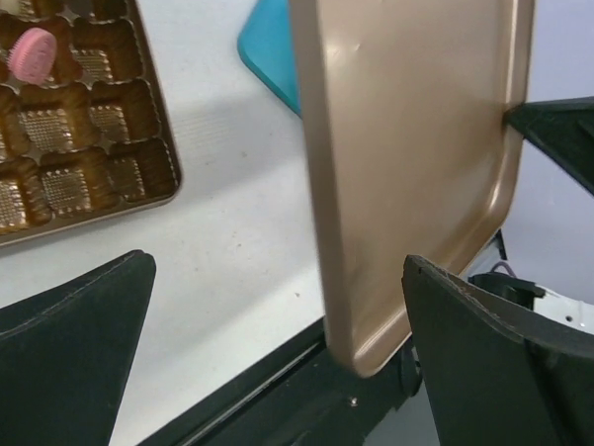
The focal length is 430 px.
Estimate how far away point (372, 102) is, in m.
0.147
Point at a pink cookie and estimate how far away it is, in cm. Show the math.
Position in the image: (32, 59)
Endpoints: (23, 80), (43, 29)
Size in the image = sqrt((43 - 23)^2 + (80 - 29)^2) = 55 px
Physical size ≈ 3.5 cm
Depth = focal length * physical size / size in the image = 430 * 3.5 / 55 = 27.4 cm
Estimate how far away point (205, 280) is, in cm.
38.1
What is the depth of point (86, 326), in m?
0.103
